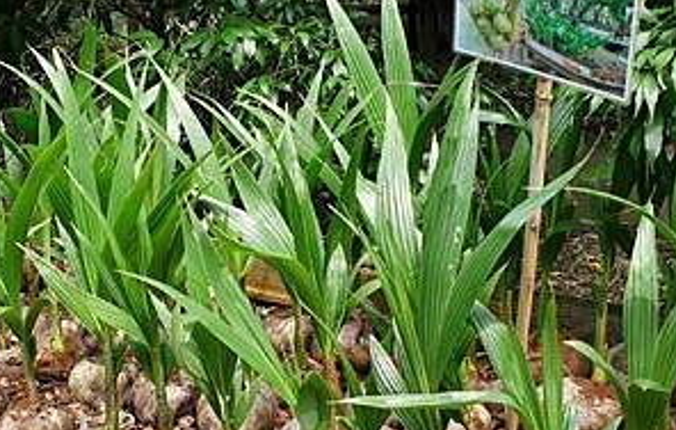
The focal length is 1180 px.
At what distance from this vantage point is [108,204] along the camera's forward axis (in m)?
1.76

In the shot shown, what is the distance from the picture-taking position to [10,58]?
9.34ft

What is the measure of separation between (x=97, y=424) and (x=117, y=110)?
27.2 inches

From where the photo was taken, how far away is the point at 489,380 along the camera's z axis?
1828 mm

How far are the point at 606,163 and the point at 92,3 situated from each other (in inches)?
57.7

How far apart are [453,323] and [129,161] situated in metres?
0.59

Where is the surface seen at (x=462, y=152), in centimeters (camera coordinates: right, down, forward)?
(15, -8, 147)

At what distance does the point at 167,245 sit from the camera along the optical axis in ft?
5.33

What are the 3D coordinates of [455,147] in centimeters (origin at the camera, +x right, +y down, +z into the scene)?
(15, -8, 149)

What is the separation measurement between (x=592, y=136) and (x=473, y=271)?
2151 mm

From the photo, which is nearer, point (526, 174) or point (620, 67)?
point (620, 67)

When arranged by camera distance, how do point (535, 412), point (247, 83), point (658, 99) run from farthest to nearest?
point (247, 83) → point (658, 99) → point (535, 412)

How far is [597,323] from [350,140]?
0.57 meters

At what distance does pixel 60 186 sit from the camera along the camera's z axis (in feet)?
6.14

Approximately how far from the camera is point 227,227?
5.52 feet

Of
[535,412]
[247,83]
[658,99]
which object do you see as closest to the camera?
[535,412]

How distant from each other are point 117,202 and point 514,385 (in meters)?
0.67

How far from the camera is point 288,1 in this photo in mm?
2590

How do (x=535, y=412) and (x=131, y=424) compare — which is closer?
(x=535, y=412)

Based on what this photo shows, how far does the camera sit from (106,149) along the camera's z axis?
1.85 m

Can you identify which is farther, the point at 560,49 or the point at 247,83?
the point at 247,83

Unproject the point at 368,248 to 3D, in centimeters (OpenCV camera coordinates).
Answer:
(4, 4, 135)

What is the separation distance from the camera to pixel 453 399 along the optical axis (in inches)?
49.3
